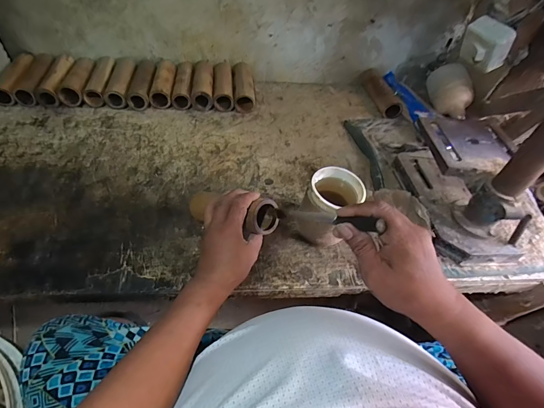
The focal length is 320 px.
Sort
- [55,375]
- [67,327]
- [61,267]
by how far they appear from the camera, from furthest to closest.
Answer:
[61,267], [67,327], [55,375]

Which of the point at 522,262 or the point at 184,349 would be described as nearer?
the point at 184,349

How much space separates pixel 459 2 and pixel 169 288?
1013 millimetres

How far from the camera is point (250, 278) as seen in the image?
0.567 m

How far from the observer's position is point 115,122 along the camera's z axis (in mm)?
779

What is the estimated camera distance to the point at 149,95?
800mm

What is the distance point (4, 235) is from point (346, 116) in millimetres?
860

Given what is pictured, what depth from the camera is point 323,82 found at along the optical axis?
1029mm

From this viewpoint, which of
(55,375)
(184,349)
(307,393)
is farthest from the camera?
(55,375)

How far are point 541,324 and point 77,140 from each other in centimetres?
121.7

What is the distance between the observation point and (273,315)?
407 mm

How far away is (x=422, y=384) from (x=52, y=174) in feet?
2.436

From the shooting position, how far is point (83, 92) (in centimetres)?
77.6

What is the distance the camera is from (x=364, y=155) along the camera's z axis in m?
0.821

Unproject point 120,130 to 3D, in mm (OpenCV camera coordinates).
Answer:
(-379, -183, 764)

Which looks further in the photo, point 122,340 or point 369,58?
point 369,58

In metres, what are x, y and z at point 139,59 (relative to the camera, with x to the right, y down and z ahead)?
(-0.385, -0.419, 0.893)

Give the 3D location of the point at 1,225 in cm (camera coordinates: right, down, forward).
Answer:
(-52.0, 4.1, 57.0)

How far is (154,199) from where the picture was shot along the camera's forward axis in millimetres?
649

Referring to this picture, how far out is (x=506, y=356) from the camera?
0.318m

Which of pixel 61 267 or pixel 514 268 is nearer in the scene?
pixel 61 267

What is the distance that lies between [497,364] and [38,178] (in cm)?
81.0

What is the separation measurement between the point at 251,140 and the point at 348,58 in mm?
428
